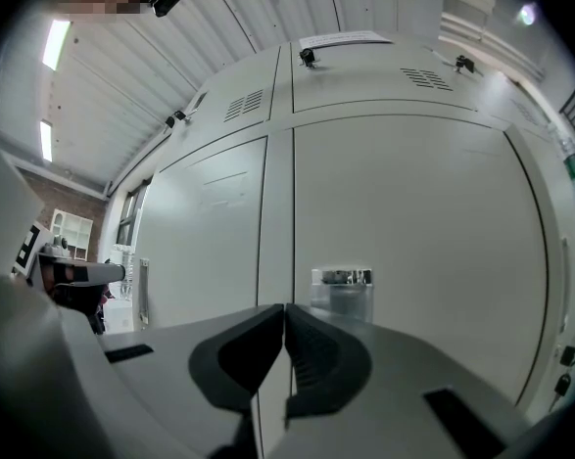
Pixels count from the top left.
Which has the larger distance to the camera, pixel (150, 219) or pixel (367, 176)?
(A) pixel (150, 219)
(B) pixel (367, 176)
=> A
Has pixel (323, 216) got more than 73 millimetres of space between it and the camera?
(A) No
(B) Yes
=> B
the depth at pixel (292, 155)?
(A) 77 millimetres
(B) 136 millimetres
(C) 243 millimetres
=> B
Can you estimate how far pixel (323, 216) is from pixel (292, 155)?
(A) 452 millimetres
(B) 132 millimetres
(C) 244 millimetres
(D) 71 millimetres
=> D
Which sits in front relative to the camera, pixel (401, 298) or pixel (347, 113)?
(A) pixel (347, 113)
(B) pixel (401, 298)
=> B
